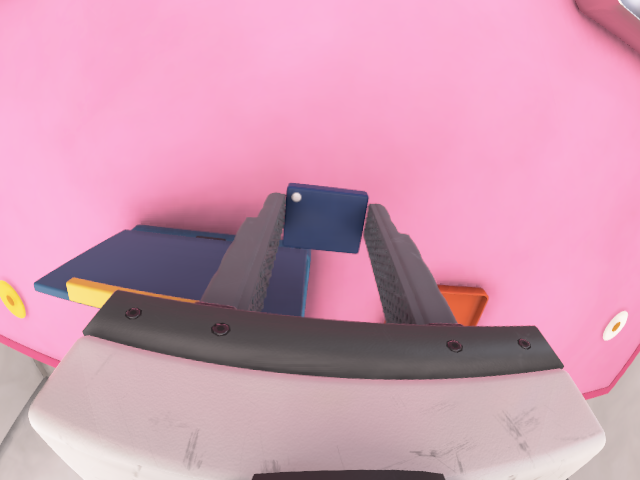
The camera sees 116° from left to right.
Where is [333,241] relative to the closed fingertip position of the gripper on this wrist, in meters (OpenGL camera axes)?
(0.006, -0.017, -0.010)

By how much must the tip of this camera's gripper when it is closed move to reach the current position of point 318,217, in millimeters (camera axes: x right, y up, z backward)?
(-5, -2, -2)

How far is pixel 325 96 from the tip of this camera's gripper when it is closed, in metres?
0.14

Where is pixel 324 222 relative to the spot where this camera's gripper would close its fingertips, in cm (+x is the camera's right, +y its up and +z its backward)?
(-0.1, -0.5, -0.3)

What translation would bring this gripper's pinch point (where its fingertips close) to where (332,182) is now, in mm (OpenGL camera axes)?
(9, 43, -117)

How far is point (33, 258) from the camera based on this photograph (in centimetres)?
37.1

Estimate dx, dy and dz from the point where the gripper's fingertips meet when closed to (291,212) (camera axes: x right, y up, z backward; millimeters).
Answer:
(-22, 2, 0)

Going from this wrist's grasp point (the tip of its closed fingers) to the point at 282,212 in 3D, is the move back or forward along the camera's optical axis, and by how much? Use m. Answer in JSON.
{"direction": "back", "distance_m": 0.023}

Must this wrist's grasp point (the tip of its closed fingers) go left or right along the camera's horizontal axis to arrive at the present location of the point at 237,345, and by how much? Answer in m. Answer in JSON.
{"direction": "left", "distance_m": 0.022}

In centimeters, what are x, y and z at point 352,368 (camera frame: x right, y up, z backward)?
(0.7, -2.8, -6.5)

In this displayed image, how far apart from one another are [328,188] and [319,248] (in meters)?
0.04

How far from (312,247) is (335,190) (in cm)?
4.3

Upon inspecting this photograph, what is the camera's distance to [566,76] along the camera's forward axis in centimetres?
25.8

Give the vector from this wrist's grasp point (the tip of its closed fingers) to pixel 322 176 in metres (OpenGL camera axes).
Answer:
(-0.001, 0.049, -0.114)

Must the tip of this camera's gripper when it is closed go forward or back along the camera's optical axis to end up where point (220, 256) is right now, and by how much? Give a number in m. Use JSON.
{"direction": "forward", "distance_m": 0.068}

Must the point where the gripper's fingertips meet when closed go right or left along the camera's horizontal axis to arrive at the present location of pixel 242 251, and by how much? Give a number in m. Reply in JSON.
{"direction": "left", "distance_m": 0.035}

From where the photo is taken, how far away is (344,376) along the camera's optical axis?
0.06 metres

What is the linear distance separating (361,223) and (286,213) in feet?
0.17

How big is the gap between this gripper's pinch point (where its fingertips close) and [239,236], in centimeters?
8.1

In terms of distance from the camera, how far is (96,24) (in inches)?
9.31
